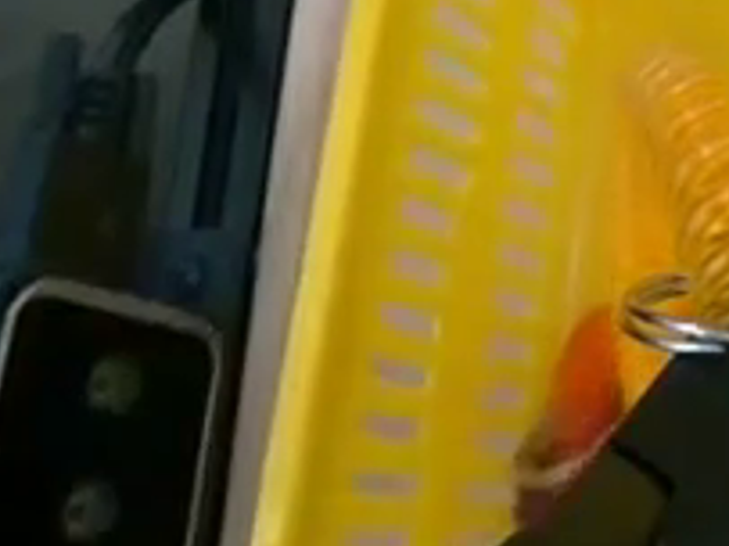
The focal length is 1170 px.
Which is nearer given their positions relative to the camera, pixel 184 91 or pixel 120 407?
pixel 120 407

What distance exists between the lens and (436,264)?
16.5 centimetres

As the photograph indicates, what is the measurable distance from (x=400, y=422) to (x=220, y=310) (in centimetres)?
6.8

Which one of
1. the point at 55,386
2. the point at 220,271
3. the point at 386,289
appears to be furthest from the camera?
the point at 220,271

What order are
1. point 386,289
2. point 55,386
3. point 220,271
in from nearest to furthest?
1. point 386,289
2. point 55,386
3. point 220,271

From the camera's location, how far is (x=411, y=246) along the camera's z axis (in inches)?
6.33

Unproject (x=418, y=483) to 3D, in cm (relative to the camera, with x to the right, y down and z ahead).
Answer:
(0.8, 2.8, 16.2)

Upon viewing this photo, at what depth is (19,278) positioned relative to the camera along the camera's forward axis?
179mm

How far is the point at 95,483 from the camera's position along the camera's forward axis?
18.7 cm

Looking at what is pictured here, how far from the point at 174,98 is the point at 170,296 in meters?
0.040

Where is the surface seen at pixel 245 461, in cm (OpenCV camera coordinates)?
(-1.8, 3.1, 21.4)

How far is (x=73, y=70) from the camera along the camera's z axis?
205 millimetres

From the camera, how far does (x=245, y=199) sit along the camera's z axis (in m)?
0.226

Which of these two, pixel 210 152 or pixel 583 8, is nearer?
pixel 583 8

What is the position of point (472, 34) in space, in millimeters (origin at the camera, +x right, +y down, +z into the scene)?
(15, -35, 169)

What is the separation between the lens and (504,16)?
175 millimetres

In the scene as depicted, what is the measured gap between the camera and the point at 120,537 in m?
0.191

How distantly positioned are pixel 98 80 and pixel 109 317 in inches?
1.70

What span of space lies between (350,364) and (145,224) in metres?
0.071

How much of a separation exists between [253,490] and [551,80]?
86 mm

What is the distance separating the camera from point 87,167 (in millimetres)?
203

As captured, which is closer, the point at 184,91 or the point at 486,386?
the point at 486,386
